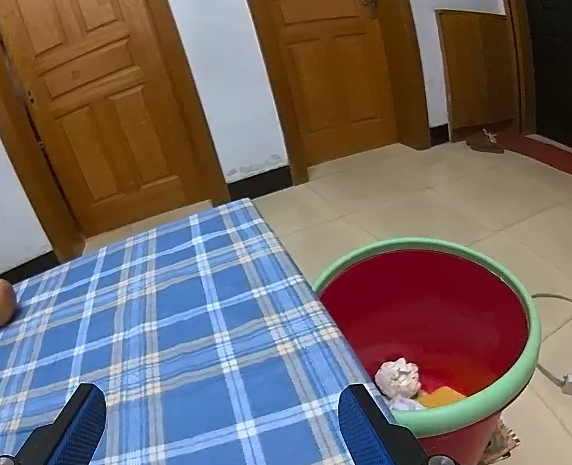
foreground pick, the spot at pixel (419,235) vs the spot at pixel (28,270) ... The spot at pixel (419,235)
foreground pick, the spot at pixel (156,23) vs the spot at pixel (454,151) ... The spot at pixel (156,23)
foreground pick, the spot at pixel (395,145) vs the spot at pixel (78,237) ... The spot at pixel (78,237)
